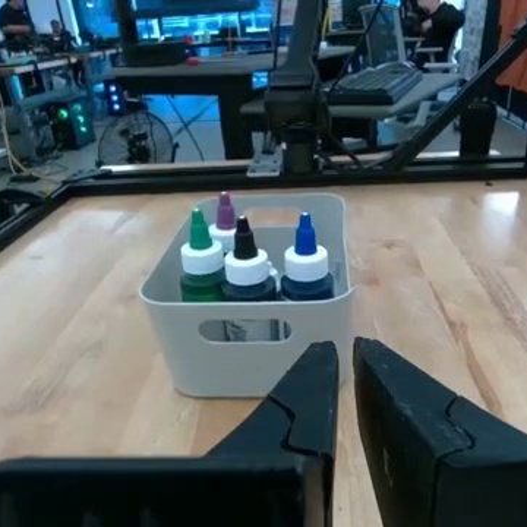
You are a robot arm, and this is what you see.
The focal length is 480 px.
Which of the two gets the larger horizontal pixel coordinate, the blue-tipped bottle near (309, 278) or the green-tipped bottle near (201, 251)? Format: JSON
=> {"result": "the blue-tipped bottle"}
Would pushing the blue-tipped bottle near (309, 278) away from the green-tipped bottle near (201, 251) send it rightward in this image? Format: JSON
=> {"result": "yes"}
